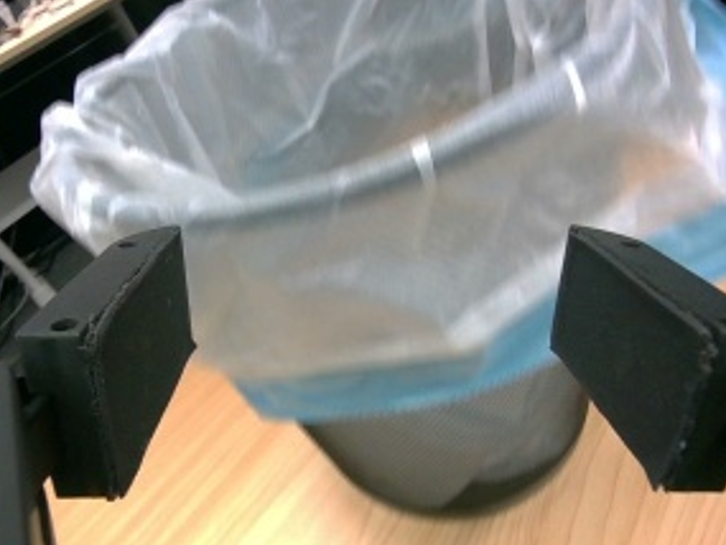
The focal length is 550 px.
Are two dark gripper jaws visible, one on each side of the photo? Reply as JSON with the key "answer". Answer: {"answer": "yes"}
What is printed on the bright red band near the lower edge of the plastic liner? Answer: The band is blue, not red, with no visible print.
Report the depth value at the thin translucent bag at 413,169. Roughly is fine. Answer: 0.14 metres.
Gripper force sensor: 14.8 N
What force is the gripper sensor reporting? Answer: The gripper force sensor reports 14.8 N.
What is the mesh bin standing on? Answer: A wood-patterned surface
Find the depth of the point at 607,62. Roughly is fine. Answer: 0.14 metres.
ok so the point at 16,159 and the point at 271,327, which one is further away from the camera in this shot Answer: The point at 16,159.
